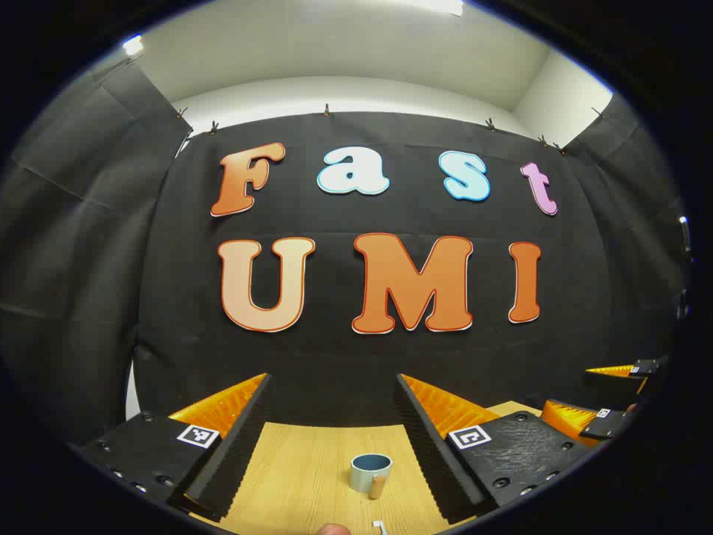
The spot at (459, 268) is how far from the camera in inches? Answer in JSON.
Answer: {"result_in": 35.2}
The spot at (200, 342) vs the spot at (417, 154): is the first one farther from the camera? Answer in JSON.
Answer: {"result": false}
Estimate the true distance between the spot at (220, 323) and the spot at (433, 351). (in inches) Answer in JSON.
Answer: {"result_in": 33.9}
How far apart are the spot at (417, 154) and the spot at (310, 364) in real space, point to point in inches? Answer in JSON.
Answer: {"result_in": 44.8}
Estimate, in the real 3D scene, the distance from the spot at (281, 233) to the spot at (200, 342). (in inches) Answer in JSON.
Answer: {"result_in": 25.0}
